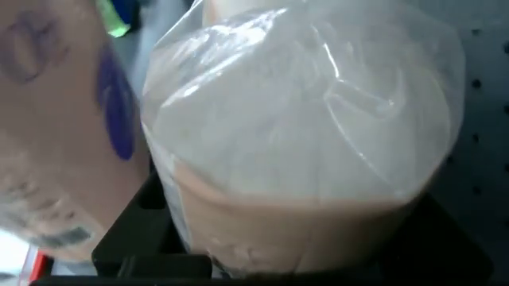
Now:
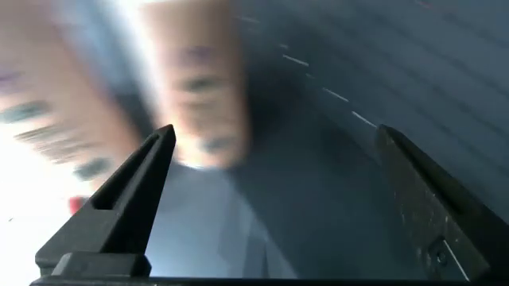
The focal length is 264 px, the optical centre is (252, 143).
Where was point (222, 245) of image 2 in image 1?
out of view
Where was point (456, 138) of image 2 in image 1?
out of view
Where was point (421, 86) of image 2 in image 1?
out of view
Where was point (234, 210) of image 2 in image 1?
out of view
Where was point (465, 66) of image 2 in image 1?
out of view
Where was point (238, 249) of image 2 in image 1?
out of view
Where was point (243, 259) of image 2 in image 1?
out of view
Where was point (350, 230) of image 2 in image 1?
out of view
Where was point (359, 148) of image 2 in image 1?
out of view
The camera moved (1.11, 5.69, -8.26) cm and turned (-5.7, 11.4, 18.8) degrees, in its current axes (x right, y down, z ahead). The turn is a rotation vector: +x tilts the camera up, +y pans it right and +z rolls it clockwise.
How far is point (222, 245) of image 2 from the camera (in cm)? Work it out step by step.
Same point in image 1: out of view, so can't triangulate
Depth by eye ≈ 24.0 cm
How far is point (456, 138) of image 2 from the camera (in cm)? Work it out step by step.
Same point in image 1: out of view, so can't triangulate
Depth by eye ≈ 21.6 cm
